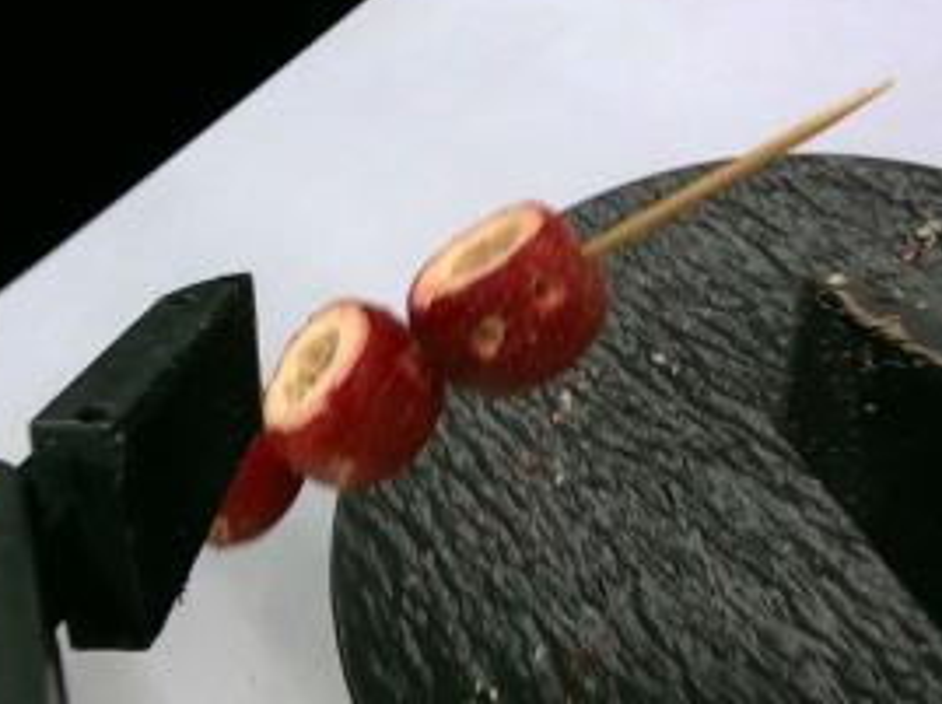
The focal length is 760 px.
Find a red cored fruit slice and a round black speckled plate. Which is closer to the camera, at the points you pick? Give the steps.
Red cored fruit slice: at (509, 299), depth ≈ 9.6 cm
Round black speckled plate: at (607, 555), depth ≈ 18.8 cm
Depths: 9.6 < 18.8
Closer: red cored fruit slice
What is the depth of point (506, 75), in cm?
39.8
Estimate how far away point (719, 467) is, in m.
0.192
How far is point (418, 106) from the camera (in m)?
0.412
